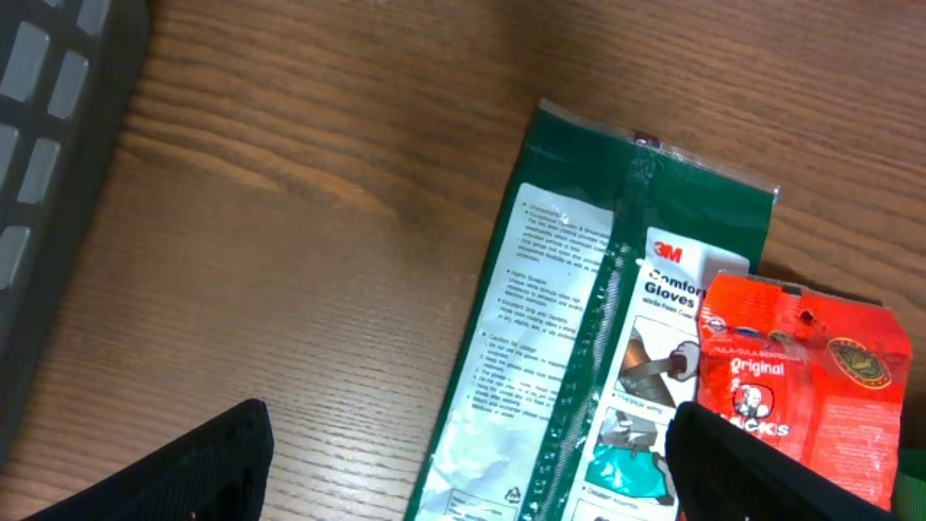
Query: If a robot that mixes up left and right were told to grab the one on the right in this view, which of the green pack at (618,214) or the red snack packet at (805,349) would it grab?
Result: the green pack
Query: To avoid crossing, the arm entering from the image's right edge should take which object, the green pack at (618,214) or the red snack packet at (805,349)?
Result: the red snack packet
